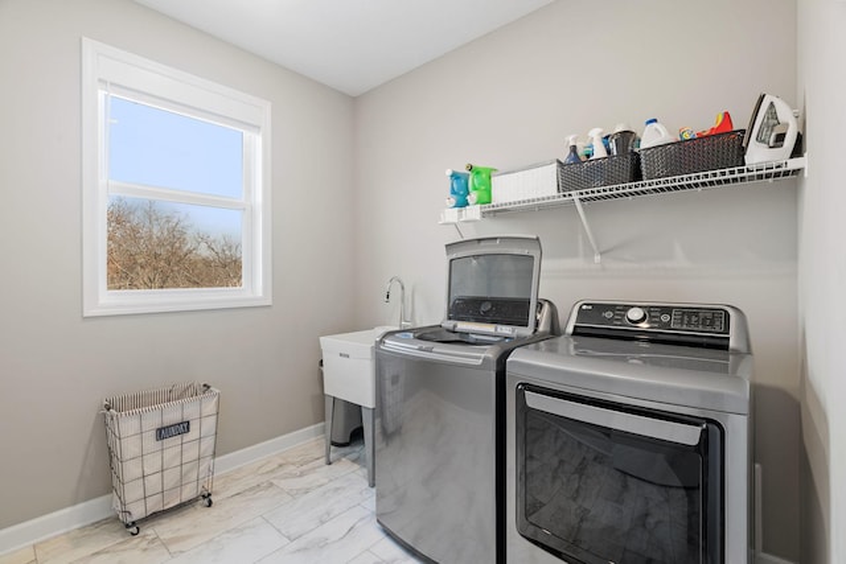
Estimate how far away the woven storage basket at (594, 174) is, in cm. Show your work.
Opposite edges: (558, 179), (640, 166)
True span ≈ 34.4 cm
Span in pixels = √((640 − 558)² + (179 − 166)²) = 83 px
Focal length ≈ 390 px
Distance = focal length × true span / span in pixels = 390 × 34.4 / 83 = 161.6 cm
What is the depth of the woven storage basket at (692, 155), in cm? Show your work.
Opposite edges: (640, 165), (744, 147)
True span ≈ 37.8 cm
Span in pixels = √((744 − 640)² + (165 − 147)²) = 106 px
Distance = focal length × true span / span in pixels = 390 × 37.8 / 106 = 139.1 cm
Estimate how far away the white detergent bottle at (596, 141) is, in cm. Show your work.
Opposite edges: (594, 128), (599, 158)
True span ≈ 13.2 cm
Span in pixels = √((599 − 594)² + (158 − 128)²) = 30 px
Distance = focal length × true span / span in pixels = 390 × 13.2 / 30 = 171.6 cm
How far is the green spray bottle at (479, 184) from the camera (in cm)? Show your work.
Opposite edges: (481, 165), (481, 204)
True span ≈ 20.8 cm
Span in pixels = 204 − 165 = 39 px
Distance = focal length × true span / span in pixels = 390 × 20.8 / 39 = 208.0 cm
